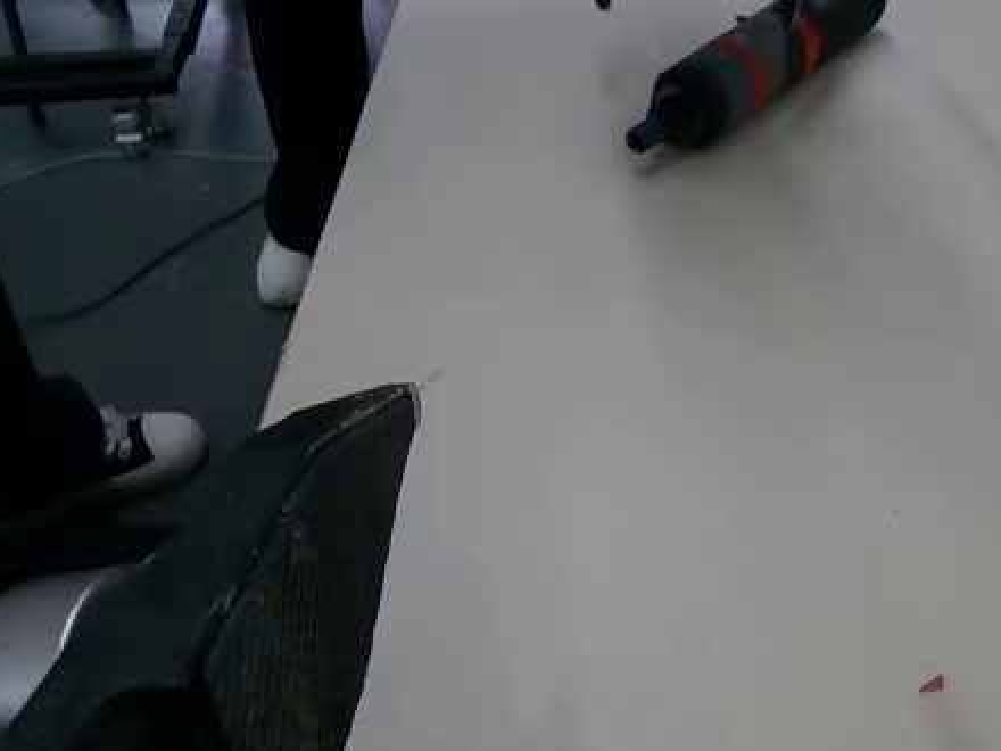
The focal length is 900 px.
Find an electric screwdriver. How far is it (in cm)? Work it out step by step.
Location: (729, 78)
Edges: (733, 28), (777, 95)
Apparent span = √((777 - 733)² + (95 - 28)²) = 80 px
Actual span ≈ 3.0 cm
Depth = focal length × actual span / apparent span = 900 × 3.0 / 80 = 33.8 cm
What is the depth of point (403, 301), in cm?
28.0
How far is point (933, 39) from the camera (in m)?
0.42
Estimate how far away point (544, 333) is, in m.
0.27
